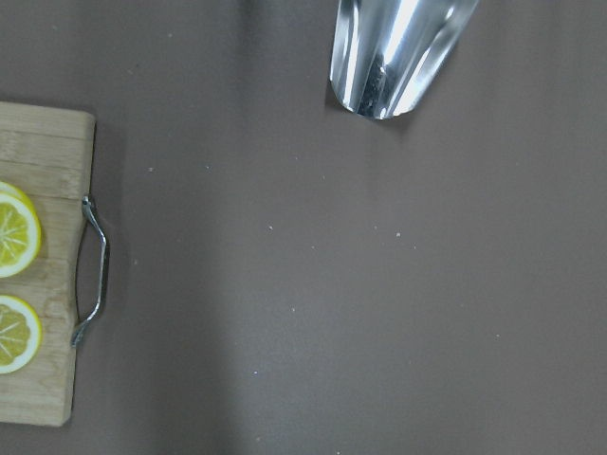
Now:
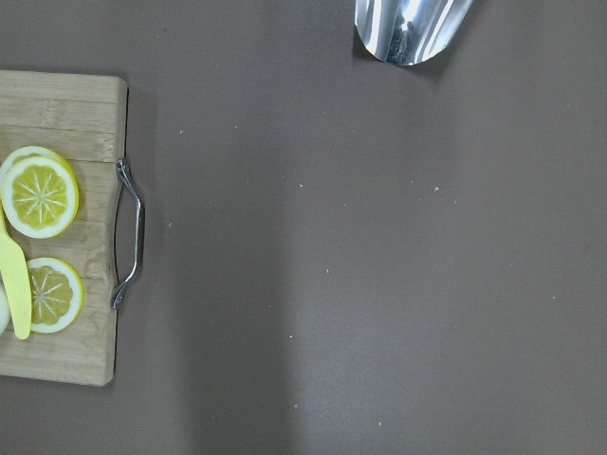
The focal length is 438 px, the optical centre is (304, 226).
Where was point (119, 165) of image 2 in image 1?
[85, 202]
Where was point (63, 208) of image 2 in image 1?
[23, 246]
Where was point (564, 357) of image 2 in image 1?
[503, 389]
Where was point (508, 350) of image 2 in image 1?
[456, 383]
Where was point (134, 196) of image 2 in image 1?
[99, 234]
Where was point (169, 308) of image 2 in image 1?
[132, 346]
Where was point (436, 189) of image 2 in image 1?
[398, 234]
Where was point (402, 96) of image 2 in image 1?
[369, 147]
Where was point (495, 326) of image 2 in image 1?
[445, 362]
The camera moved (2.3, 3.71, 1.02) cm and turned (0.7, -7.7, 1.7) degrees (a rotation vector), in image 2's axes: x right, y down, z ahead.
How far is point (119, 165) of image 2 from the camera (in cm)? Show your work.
Same point in image 1: (85, 202)
Lens distortion: small
Corrected for the turn = (85, 202) rotated by (-0.7, 7.7, -1.7) degrees = (154, 214)
Parallax in y = 214 - 165 = 49 px
Pixels from centre = 214 - 226 = -12 px
Depth = (focal length × move down - pixels from centre × move ahead) / parallax = (438 × 3.71 - (-12) × 1.02) / 49 = (1624.98 - (-12.24)) / 49 = 1637.22 / 49 = 33.4 cm
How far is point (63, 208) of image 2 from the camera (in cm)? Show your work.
Same point in image 1: (23, 246)
Lens distortion: small
Corrected for the turn = (23, 246) rotated by (-0.7, 7.7, -1.7) degrees = (100, 257)
Parallax in y = 257 - 208 = 49 px
Pixels from centre = 257 - 226 = 31 px
Depth = (focal length × move down - pixels from centre × move ahead) / parallax = (438 × 3.71 - 31 × 1.02) / 49 = (1624.98 - 31.62) / 49 = 1593.36 / 49 = 32.5 cm
